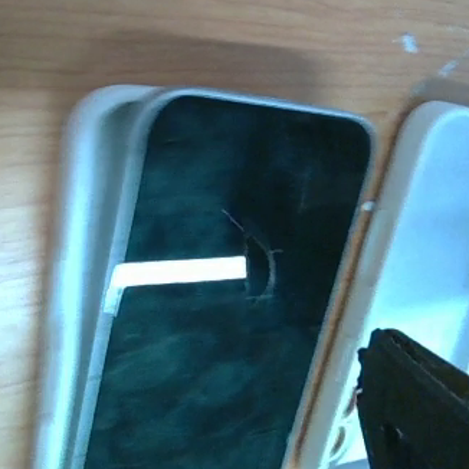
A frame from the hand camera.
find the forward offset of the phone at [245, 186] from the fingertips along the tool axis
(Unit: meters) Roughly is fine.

0.05 m

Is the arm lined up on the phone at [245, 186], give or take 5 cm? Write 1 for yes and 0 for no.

1

